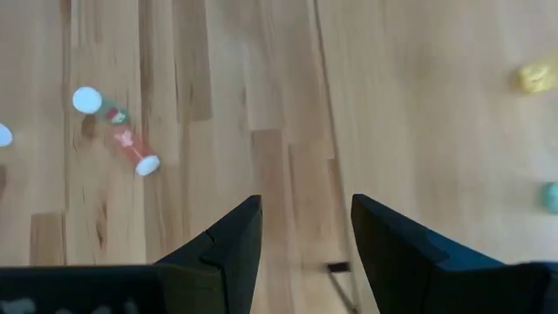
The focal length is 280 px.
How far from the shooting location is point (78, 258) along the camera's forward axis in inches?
12.67

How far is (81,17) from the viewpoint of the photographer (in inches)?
14.43

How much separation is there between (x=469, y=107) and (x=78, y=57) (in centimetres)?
43.6

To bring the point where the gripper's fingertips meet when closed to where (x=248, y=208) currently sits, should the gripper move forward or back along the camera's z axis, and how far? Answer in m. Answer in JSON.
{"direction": "back", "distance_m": 0.018}

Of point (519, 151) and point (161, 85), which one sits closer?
point (519, 151)

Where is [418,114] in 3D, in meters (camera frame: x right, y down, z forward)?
(0.096, -0.030, 0.201)

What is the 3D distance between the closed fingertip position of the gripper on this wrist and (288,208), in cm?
23.0

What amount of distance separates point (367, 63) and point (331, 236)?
0.204m

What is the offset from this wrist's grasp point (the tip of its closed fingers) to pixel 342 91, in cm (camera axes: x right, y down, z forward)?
(3.1, -6.6, 9.4)

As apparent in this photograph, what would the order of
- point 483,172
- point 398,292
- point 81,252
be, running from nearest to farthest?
point 398,292
point 483,172
point 81,252

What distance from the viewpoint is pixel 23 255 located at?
1.053ft

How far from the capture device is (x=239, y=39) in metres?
0.365

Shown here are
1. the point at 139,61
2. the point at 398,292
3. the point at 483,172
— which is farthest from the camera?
the point at 139,61

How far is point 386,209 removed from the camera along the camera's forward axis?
0.090 m

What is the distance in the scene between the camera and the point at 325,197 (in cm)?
33.8

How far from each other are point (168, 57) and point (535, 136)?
15.03 inches

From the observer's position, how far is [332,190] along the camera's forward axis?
33.9 cm

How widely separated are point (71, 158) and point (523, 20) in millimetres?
468

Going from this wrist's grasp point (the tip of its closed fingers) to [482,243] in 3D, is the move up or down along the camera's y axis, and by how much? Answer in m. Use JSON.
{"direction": "down", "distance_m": 0.040}

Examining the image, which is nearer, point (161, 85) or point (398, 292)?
point (398, 292)

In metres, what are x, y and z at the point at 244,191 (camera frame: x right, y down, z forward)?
(-0.047, 0.041, 0.337)

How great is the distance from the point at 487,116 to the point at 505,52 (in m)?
0.052

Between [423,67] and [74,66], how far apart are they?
0.401 metres

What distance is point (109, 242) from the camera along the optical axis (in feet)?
1.066

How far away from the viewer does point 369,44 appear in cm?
20.8

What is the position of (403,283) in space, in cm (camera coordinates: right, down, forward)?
(3.0, 3.1, 7.0)

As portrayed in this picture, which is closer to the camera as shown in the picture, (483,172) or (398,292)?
(398,292)
